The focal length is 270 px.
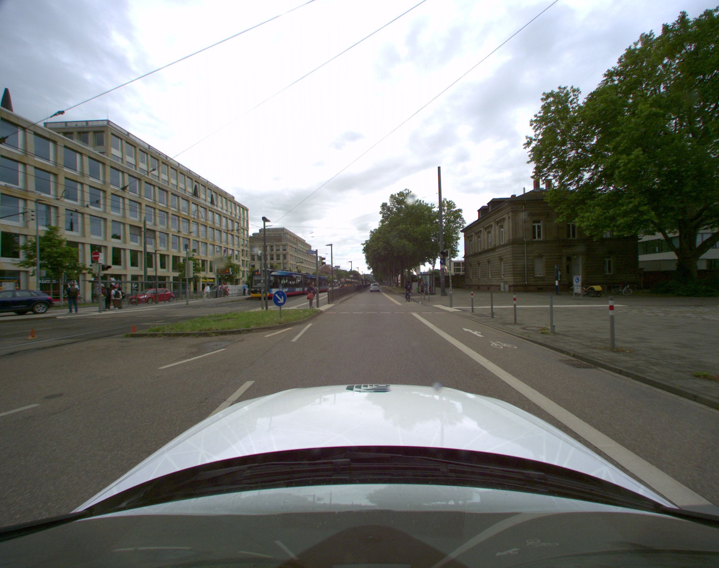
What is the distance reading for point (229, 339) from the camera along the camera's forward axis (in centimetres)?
770

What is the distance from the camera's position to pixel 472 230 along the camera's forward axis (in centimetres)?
4091

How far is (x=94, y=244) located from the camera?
34.8 m

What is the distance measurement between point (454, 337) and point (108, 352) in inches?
338

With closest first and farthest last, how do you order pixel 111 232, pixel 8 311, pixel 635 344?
pixel 635 344 → pixel 8 311 → pixel 111 232

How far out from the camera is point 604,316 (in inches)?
409

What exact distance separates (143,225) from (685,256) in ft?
193

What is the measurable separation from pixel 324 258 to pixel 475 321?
948cm

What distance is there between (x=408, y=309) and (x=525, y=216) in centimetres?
2198

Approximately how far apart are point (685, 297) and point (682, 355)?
22742 millimetres

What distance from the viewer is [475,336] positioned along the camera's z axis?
24.4 ft

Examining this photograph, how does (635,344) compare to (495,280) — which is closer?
(635,344)

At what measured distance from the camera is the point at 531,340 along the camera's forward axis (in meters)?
6.85

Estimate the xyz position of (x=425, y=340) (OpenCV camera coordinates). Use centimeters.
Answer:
(161, 150, 711)

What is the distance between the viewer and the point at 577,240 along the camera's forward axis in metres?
28.3

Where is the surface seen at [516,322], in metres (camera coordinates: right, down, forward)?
(5.28, 1.39, 9.34)

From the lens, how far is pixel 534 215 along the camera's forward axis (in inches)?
1136

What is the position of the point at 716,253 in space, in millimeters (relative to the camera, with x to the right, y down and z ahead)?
(53706, -4333, 41055)

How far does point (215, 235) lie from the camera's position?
61345 millimetres

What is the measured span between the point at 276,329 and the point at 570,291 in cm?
2603

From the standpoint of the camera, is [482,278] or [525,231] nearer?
[525,231]

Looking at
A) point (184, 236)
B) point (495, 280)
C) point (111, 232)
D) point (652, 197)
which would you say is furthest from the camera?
point (184, 236)

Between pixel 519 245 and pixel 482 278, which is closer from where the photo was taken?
pixel 519 245
